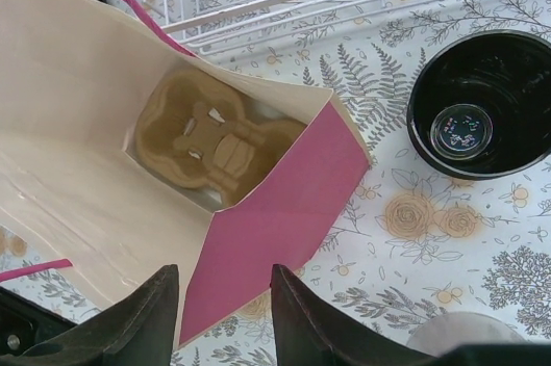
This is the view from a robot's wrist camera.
Would you say the bag at column 26, row 82 is less than 10 cm from the gripper's fingertips?
=> No.
